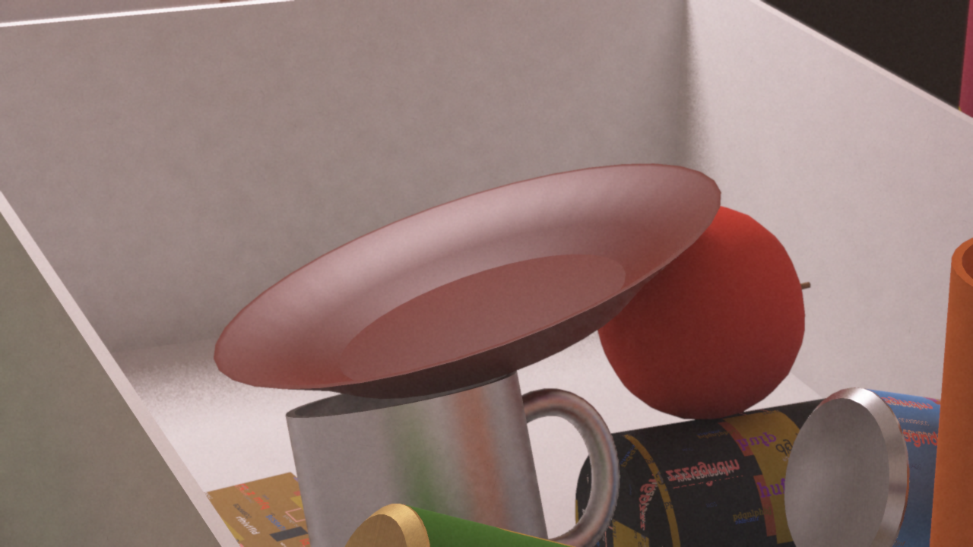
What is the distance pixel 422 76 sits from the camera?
4.018 feet

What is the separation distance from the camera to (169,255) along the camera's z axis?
1.207 meters

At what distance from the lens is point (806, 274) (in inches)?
46.62

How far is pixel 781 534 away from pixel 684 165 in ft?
1.238

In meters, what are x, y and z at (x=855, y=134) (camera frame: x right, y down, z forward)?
(0.164, -0.062, 1.126)

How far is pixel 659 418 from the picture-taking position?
116.0 centimetres

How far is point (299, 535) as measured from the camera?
0.985m

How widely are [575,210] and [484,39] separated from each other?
0.276 meters

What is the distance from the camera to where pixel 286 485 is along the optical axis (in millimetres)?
1025

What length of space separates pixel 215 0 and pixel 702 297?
1.713 m

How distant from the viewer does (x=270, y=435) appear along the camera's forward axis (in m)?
1.133

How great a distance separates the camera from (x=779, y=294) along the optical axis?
0.941m

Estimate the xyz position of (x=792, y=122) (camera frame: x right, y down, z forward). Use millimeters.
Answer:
(143, -70, 1178)

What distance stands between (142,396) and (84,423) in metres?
0.339

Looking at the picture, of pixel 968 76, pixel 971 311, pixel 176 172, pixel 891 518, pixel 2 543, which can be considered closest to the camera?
pixel 971 311

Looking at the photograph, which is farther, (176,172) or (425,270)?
(176,172)

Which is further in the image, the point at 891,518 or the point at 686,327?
the point at 686,327
